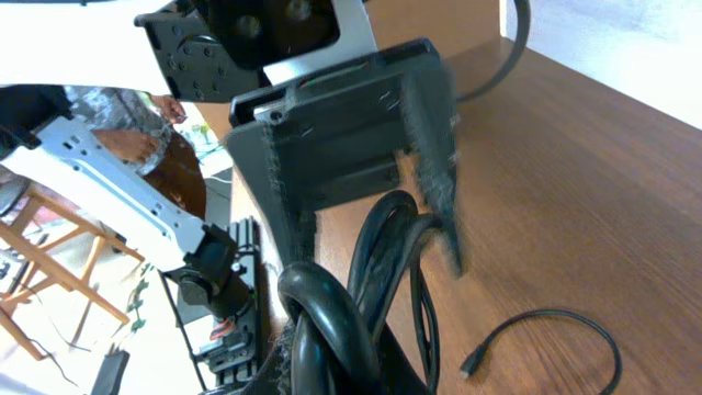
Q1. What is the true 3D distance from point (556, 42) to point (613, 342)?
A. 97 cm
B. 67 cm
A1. B

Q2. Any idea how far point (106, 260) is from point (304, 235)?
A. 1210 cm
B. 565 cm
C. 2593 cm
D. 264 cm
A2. D

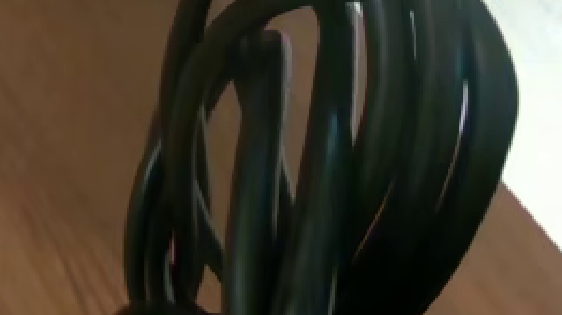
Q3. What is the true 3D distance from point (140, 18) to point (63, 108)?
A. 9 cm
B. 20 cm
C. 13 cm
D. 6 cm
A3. C

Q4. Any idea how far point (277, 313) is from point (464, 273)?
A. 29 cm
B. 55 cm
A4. B

